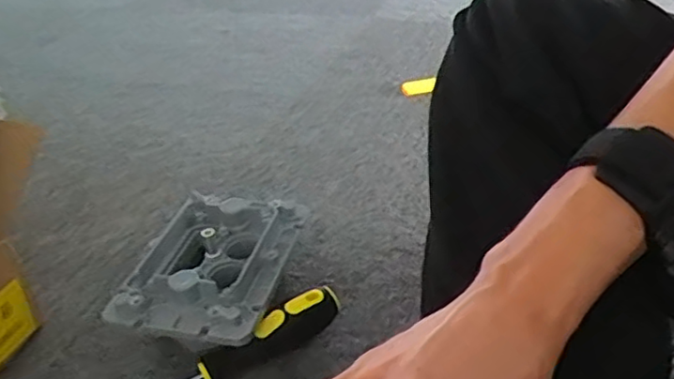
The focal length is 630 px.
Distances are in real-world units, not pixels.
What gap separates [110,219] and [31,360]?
0.578 feet

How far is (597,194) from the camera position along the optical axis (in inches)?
11.13

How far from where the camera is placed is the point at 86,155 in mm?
755

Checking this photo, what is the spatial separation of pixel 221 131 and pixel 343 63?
24.2 cm

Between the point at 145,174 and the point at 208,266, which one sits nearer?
the point at 208,266

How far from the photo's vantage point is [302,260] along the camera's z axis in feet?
1.801

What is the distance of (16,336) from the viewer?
483 millimetres

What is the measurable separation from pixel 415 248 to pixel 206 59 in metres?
0.547

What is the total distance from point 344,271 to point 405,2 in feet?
2.441

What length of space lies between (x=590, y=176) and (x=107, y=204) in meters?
0.499

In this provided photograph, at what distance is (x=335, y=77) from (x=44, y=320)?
50.1cm

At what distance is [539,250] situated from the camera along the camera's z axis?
284 millimetres

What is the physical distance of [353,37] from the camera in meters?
1.004

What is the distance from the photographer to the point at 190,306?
449 mm

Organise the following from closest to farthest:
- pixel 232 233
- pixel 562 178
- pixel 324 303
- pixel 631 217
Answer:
pixel 631 217, pixel 562 178, pixel 324 303, pixel 232 233

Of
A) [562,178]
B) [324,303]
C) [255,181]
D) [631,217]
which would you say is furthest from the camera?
[255,181]

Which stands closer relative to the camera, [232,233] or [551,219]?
[551,219]

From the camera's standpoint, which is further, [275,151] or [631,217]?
[275,151]

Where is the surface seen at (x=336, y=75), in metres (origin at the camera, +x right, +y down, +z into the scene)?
(-0.001, -0.158, 0.879)

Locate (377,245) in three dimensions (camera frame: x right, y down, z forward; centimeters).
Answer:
(3.6, 4.9, 55.8)

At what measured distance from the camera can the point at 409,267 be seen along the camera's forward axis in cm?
52.7

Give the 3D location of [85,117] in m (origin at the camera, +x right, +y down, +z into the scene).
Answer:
(-0.330, -0.094, 0.831)

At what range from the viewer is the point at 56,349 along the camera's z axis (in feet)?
1.606
